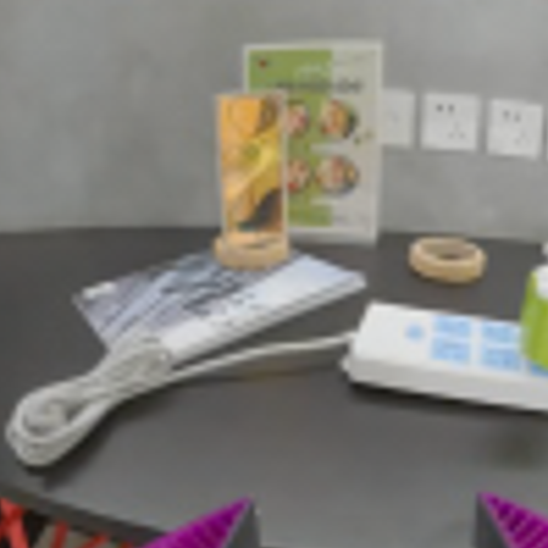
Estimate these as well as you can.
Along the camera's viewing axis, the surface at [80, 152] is 34 inches out.
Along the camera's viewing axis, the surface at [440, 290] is 22 inches out.
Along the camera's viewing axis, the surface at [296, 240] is 30 inches out.
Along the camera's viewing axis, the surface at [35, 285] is 26 inches out.
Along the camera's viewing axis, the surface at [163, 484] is 12 inches out.
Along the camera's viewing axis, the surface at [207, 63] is 29 inches out.
